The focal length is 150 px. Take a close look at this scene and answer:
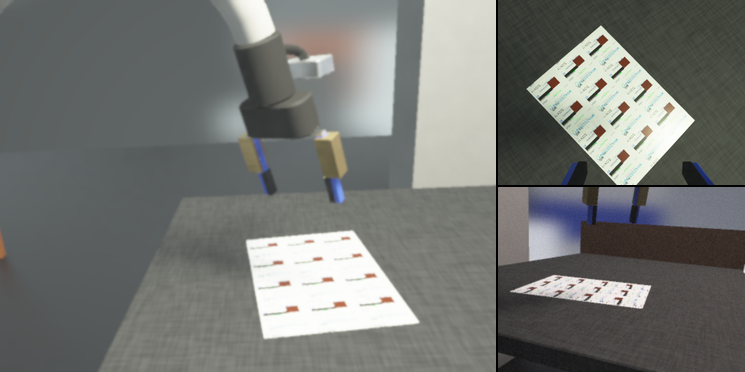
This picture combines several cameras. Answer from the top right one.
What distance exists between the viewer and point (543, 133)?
0.30 m

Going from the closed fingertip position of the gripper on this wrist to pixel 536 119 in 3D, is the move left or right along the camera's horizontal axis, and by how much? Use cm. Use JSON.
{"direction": "left", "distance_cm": 18.6}

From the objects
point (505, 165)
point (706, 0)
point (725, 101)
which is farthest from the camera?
point (706, 0)

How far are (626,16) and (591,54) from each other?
0.12m

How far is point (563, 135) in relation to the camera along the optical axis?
0.990 ft

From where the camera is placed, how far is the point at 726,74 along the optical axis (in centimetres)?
34.5

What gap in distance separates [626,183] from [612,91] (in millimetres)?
189

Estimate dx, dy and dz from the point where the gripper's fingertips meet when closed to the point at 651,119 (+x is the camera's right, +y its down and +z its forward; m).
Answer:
(0.052, -0.017, 0.170)

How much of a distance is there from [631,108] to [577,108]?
11.3 centimetres

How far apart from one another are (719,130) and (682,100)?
0.347 ft

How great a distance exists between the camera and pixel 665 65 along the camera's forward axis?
0.34m

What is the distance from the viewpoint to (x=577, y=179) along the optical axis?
123mm

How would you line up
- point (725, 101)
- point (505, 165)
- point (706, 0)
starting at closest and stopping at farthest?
point (505, 165) < point (725, 101) < point (706, 0)

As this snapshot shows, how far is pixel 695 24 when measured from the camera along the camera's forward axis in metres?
0.35

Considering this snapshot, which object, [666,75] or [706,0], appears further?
[706,0]

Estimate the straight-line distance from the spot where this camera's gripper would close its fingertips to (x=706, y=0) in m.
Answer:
0.42

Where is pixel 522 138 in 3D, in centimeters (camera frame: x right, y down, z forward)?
(-19.7, 9.2, 29.5)

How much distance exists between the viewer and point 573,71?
319mm

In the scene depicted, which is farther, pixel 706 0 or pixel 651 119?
pixel 706 0

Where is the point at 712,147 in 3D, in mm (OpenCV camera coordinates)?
(197, 119, 322)

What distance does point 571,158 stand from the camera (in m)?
0.30

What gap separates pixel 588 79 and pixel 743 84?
0.35 m

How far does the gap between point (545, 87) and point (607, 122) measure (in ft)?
0.49

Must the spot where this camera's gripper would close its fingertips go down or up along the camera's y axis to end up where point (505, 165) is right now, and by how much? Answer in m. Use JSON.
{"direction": "down", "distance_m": 0.066}

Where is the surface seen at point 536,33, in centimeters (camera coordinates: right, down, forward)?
(-18.5, -12.9, 32.3)

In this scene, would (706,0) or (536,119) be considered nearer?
(536,119)

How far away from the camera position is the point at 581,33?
0.33m
